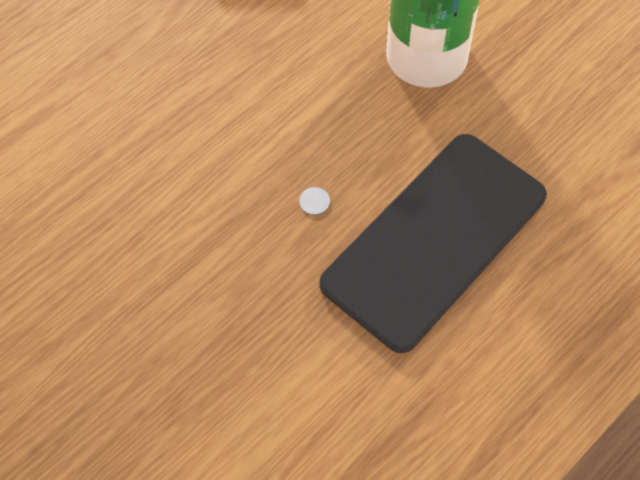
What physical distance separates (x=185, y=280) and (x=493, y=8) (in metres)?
0.313

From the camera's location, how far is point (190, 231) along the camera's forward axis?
2.127 ft

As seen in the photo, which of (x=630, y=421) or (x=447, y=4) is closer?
(x=447, y=4)

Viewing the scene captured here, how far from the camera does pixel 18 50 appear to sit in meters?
0.719

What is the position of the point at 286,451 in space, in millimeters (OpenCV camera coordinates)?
(-20, 127, 580)

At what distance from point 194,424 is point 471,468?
16.8 centimetres

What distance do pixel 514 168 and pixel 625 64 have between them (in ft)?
0.424

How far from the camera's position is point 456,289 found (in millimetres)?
617

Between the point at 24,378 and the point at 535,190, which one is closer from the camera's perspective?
the point at 24,378

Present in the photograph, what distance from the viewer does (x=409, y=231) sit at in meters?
0.637

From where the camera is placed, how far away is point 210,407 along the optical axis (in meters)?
0.593

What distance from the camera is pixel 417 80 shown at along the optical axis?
0.693 meters

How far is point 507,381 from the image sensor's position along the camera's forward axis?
598 millimetres

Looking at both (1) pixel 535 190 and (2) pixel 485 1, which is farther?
(2) pixel 485 1

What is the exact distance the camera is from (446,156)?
2.172 feet

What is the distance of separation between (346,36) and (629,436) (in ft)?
2.457

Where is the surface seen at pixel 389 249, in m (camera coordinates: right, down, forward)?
(0.045, 0.006, 0.631)
